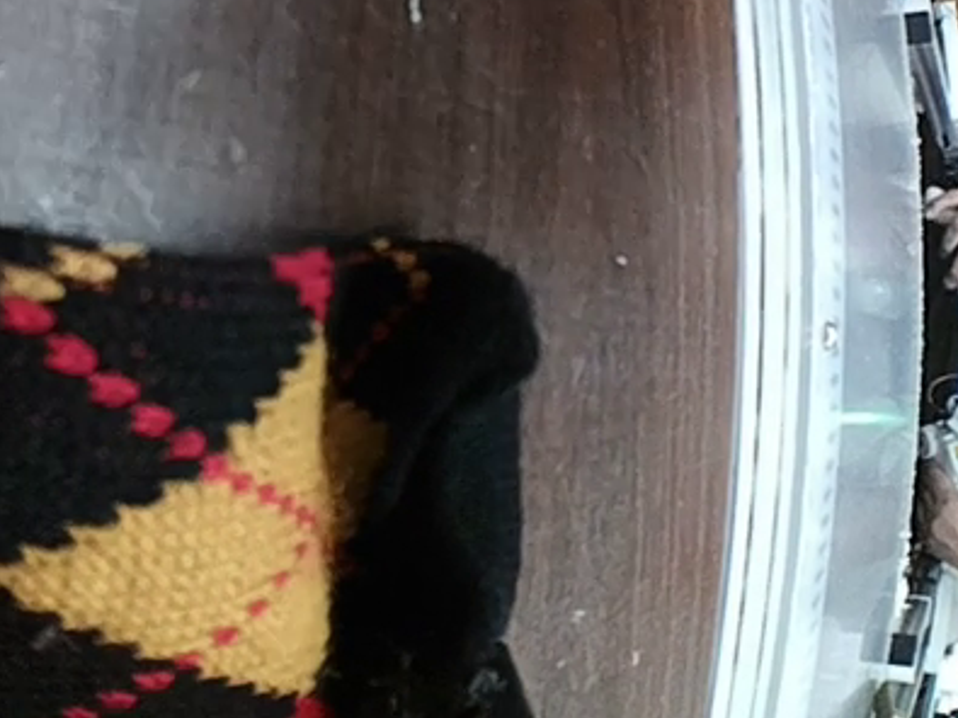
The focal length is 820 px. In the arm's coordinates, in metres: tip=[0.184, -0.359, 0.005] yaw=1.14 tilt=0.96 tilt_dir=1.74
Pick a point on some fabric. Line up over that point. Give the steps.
Fabric: pixel (20, 522)
Where the gripper would land: (401, 665)
Offset right in the image ~ -0.054 m
Offset up in the image ~ 0.032 m
Image right, in the arm's axes = (cos(yaw), sin(yaw)) = (cos(1.14), sin(1.14)) = (0.418, 0.909)
Image up, in the arm's axes = (-sin(yaw), cos(yaw)) = (-0.909, 0.418)
Move = offset right * image right + offset up * image up = -0.054 * (0.418, 0.909) + 0.032 * (-0.909, 0.418) = (-0.052, -0.036) m
New position = tip + move = (0.184, -0.359) + (-0.052, -0.036) = (0.132, -0.395) m
Length of the move = sqrt((-0.052)**2 + (-0.036)**2) = 0.063 m
Lined up to begin with (within 0.02 m)? 0.063 >= 0.02, so no
